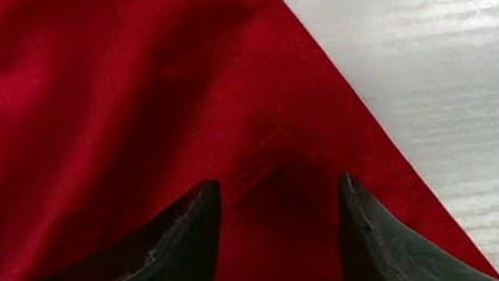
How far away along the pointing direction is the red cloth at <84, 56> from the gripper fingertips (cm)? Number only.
3.9
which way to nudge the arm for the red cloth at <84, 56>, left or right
left
